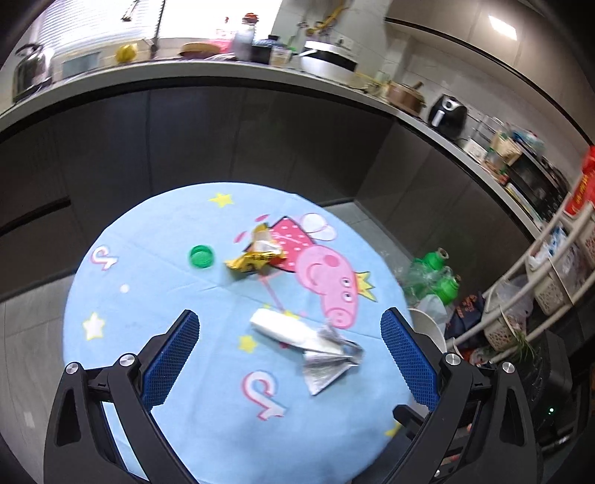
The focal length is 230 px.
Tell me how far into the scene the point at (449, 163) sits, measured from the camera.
101.7 centimeters

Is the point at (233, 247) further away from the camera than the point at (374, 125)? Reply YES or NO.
NO

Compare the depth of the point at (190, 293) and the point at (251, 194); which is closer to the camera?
The point at (190, 293)

